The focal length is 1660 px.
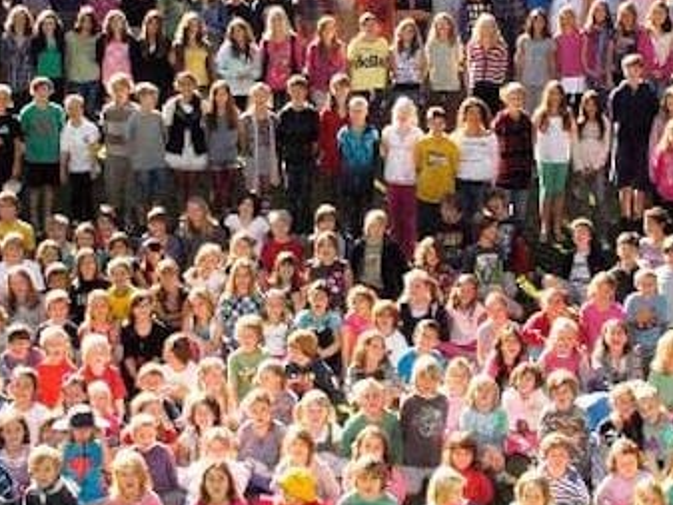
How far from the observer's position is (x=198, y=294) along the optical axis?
12748mm

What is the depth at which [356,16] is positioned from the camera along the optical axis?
16551 mm

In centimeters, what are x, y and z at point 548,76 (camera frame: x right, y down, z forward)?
(202, -168, 1569)

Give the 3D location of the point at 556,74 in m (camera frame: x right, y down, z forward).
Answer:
(2.10, -1.70, 15.69)

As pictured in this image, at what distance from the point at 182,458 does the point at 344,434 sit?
1.11 meters

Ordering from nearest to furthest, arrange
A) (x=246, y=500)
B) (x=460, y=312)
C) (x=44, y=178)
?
(x=246, y=500) → (x=460, y=312) → (x=44, y=178)

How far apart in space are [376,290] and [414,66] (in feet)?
8.62

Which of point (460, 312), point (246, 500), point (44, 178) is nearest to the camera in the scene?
point (246, 500)

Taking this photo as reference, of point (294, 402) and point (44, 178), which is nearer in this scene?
point (294, 402)

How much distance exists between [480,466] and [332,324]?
6.92ft

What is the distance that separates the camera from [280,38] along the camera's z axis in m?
15.6

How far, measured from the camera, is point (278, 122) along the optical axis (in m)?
15.0

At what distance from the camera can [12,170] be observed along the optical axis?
49.5ft

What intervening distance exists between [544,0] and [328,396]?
19.5ft

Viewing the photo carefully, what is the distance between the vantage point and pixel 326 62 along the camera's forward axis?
15729 millimetres

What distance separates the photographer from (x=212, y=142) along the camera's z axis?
14.9m

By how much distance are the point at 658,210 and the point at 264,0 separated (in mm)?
5045

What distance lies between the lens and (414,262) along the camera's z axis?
1420 cm

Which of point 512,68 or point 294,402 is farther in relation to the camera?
point 512,68

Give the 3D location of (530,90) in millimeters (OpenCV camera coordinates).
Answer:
(1859, -1551, 15761)

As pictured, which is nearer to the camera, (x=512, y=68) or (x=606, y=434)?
(x=606, y=434)

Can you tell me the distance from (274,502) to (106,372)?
1.84 m

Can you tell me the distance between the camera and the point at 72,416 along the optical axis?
1106 cm
